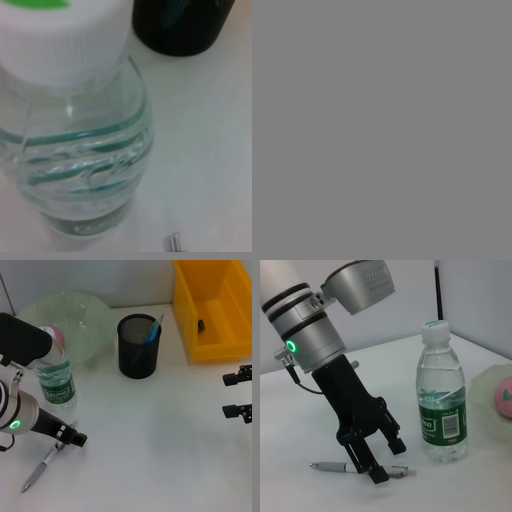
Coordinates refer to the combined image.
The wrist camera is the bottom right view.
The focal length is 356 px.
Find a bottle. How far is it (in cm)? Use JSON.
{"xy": [443, 406], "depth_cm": 42.3}
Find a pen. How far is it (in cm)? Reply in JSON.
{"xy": [334, 465], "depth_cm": 48.5}
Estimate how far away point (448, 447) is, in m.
0.45
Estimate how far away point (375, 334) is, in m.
0.94
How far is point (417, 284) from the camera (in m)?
0.92
